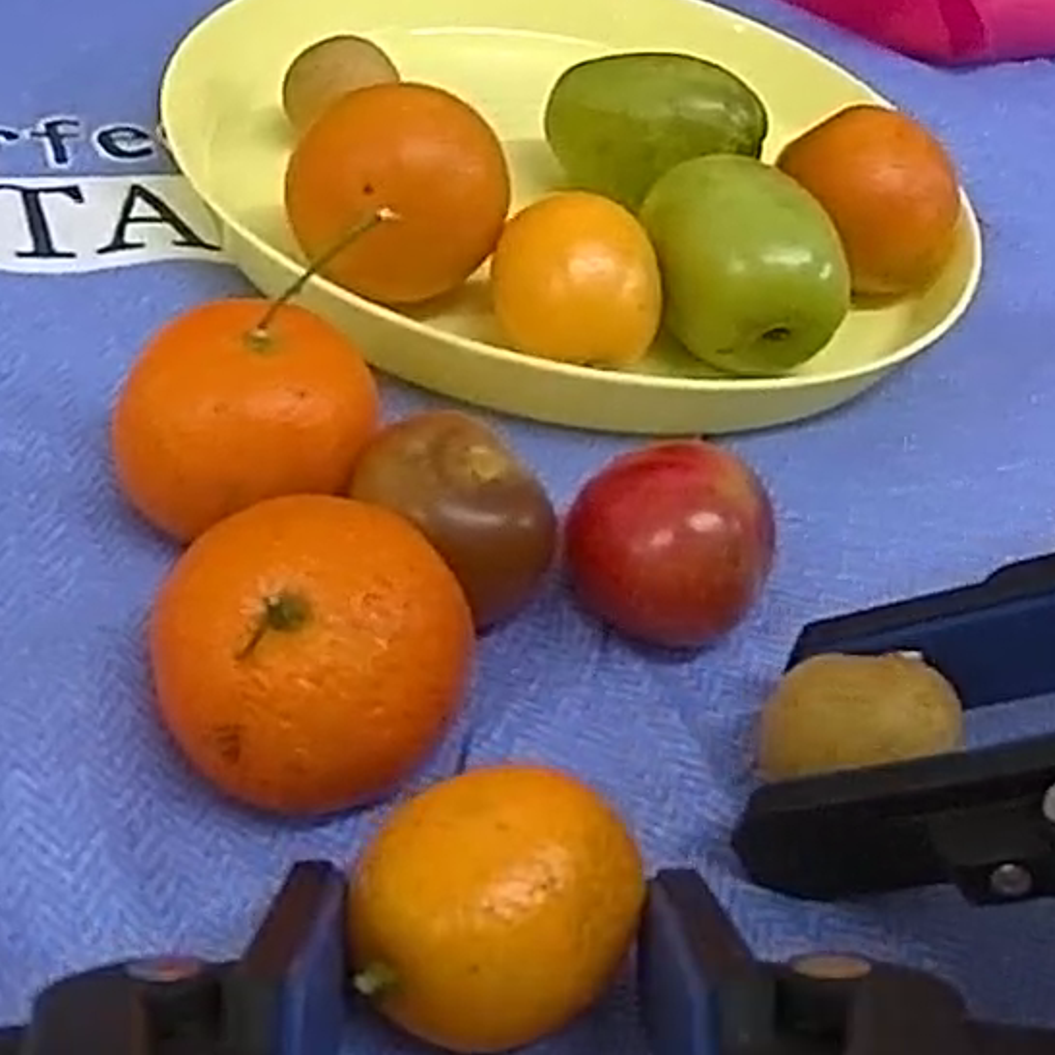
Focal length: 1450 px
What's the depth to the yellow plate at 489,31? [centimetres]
Approx. 37.1 cm.
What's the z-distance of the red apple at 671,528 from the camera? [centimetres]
Approx. 20.8 cm.
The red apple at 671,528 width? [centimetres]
Approx. 3.0 cm.
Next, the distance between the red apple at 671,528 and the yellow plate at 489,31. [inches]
Approx. 8.4 in.
